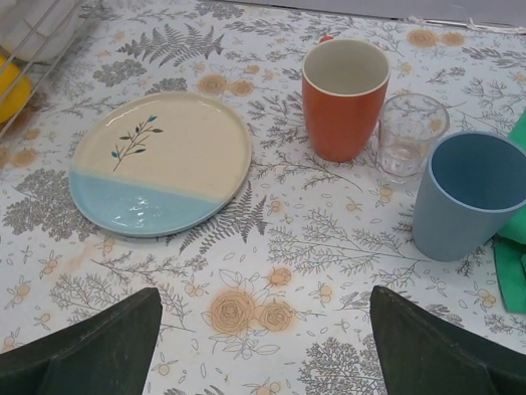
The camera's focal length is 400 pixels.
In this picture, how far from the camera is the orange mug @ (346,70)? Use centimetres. 39.5 cm.
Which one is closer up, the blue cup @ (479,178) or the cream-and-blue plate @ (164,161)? The blue cup.
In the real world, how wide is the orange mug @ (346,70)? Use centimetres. 7.4 cm.
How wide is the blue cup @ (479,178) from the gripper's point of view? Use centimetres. 7.6 cm.
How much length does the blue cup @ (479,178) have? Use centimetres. 11.0 cm.
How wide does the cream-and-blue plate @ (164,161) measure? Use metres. 0.208 m.
